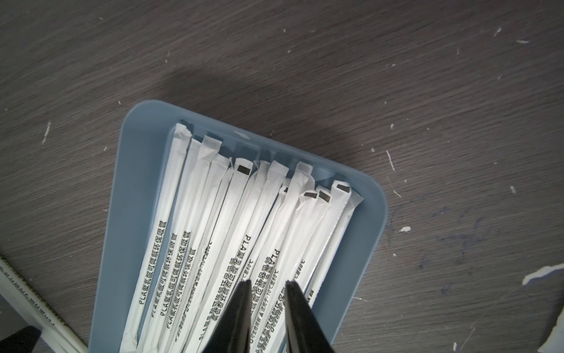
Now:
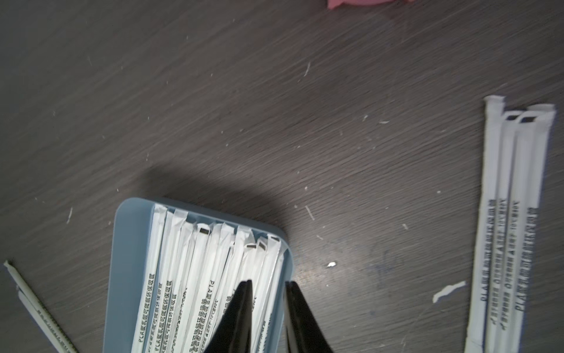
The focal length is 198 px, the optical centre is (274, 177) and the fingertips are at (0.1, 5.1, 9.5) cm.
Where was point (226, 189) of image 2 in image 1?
[279, 116]
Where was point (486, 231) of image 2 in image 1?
out of view
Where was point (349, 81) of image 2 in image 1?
out of view
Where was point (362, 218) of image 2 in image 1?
[459, 173]
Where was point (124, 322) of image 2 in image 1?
[123, 278]
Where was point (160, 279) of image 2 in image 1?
[175, 228]
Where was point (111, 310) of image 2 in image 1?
[106, 261]
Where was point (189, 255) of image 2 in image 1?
[218, 200]
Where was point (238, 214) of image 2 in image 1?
[296, 147]
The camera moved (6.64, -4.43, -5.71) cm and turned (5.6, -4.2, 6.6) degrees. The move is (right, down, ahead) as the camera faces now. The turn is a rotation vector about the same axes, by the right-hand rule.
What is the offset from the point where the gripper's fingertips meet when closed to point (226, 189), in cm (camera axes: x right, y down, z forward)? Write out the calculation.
Same point in image 1: (279, 116)
Lens distortion: small
Corrected for the turn = (279, 116) rotated by (-5.6, 4.2, -6.6) degrees = (287, 135)
Shift in x = 287 − 226 = 61 px
Pixels from centre = 287 − 274 = 13 px
Depth = (focal length × move right − pixels from centre × move ahead) ÷ shift = (198 × 6.64 − 13 × (-5.71)) ÷ 61 = (1314.72 − (-74.23)) ÷ 61 = 1388.95 ÷ 61 = 22.8 cm
Right of the camera ≈ -5.5 cm
Down from the camera ≈ 1.2 cm
From the fingertips = (right, down, depth) − fingertips = (-5.5, 1.2, 22.8) − (0.1, 5.1, 9.5) = (-5.6, -3.9, 13.3) cm
Between the fingers? no
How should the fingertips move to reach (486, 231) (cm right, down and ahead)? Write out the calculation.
Same point in image 1: out of view, so can't triangulate
Depth ≈ 18.0 cm
Right of the camera ≈ 19.4 cm
Down from the camera ≈ 4.6 cm
From the fingertips = (right, down, depth) − fingertips = (19.4, 4.6, 18.0) − (0.1, 5.1, 9.5) = (19.3, -0.5, 8.5) cm
Between the fingers? no
